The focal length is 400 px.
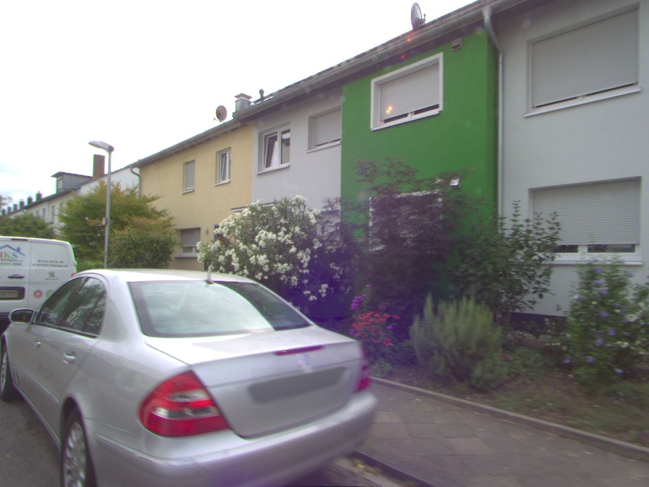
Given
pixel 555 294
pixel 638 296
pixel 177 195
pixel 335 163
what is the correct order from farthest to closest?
pixel 177 195
pixel 335 163
pixel 555 294
pixel 638 296

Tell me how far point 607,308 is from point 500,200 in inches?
143

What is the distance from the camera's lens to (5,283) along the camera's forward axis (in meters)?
7.49

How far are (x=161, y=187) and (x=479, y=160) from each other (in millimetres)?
15038

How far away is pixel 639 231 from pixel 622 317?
7.47 ft

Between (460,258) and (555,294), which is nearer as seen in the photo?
(460,258)

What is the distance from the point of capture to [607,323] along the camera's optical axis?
4.02m

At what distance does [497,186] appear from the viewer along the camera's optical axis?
762cm

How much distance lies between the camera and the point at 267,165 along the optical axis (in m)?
13.4

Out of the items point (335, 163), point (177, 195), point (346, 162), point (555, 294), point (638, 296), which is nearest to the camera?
point (638, 296)

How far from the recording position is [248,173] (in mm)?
13496

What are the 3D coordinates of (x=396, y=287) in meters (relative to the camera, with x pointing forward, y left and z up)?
(6.26, -1.13, -0.68)

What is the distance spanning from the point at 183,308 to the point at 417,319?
3538 millimetres

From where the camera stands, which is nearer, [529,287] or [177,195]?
[529,287]

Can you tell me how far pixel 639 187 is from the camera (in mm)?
6330

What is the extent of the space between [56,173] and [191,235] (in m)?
27.2

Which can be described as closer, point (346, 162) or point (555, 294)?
point (555, 294)

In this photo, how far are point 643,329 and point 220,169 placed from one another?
13.4m

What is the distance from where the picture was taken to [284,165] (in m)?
12.5

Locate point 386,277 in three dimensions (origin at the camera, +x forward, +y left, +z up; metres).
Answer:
(6.48, -1.02, -0.54)

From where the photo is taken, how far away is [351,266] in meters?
7.68

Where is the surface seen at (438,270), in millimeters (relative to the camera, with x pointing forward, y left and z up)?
(7927, -2285, -510)

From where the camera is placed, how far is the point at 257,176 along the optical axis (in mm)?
13066
